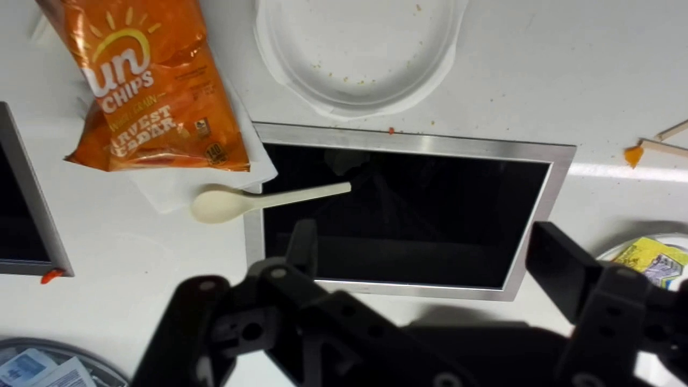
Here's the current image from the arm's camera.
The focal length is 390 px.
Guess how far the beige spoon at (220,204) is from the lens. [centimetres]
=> 36
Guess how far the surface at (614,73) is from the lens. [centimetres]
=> 31
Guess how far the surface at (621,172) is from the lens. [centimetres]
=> 35
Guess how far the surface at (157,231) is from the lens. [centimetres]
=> 39
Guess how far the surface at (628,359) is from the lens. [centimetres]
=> 7
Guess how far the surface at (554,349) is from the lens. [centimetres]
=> 9
